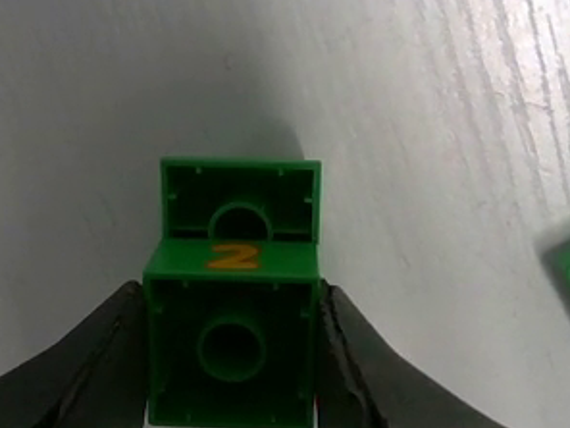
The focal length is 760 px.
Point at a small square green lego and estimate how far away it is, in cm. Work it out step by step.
Position in the image: (230, 303)
Endpoints: (228, 426), (234, 241)
Apparent size = √((234 − 228)² + (426 − 241)²) = 185 px
Actual size ≈ 3.5 cm
Distance = focal length × actual size / apparent size = 760 × 3.5 / 185 = 14.4 cm
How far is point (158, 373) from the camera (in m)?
0.140
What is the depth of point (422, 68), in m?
0.161
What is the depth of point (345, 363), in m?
0.102
